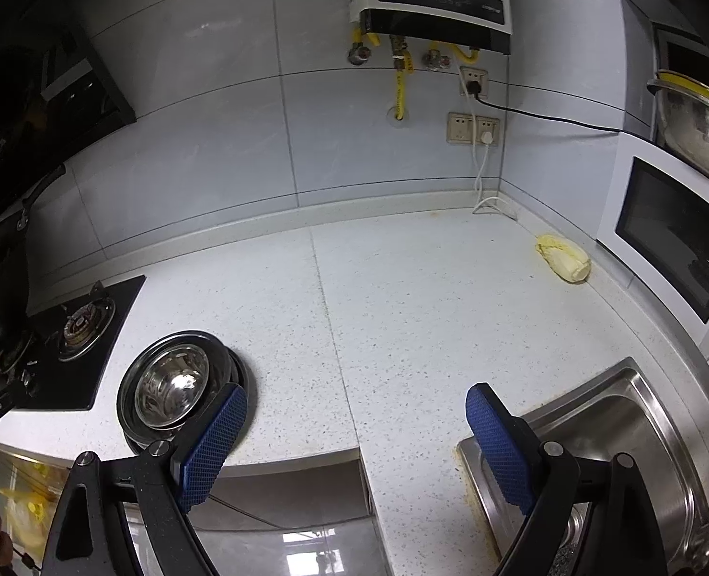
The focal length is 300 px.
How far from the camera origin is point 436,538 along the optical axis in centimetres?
19.9

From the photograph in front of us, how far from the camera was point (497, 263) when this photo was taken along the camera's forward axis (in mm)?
560

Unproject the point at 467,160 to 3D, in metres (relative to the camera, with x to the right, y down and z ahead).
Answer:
(0.312, -0.358, 0.718)

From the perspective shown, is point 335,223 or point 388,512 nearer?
point 388,512

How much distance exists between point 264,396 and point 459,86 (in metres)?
0.79

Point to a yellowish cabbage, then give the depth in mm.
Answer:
(563,262), 492 mm

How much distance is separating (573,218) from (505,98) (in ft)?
1.26

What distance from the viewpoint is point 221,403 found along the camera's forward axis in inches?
3.68

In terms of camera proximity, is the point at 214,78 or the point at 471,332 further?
the point at 214,78

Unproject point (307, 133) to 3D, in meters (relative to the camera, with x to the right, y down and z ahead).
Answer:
(-0.107, -0.355, 0.602)

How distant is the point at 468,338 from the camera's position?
1.342 feet

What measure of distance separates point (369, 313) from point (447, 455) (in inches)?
9.86

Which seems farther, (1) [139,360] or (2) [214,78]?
(2) [214,78]

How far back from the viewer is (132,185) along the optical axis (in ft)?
1.78

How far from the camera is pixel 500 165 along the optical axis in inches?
29.18

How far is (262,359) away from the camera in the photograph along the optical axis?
0.40m

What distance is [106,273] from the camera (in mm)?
631

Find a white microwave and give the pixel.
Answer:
[672,251]

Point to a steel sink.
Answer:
(605, 453)

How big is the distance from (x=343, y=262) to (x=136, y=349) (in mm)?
441
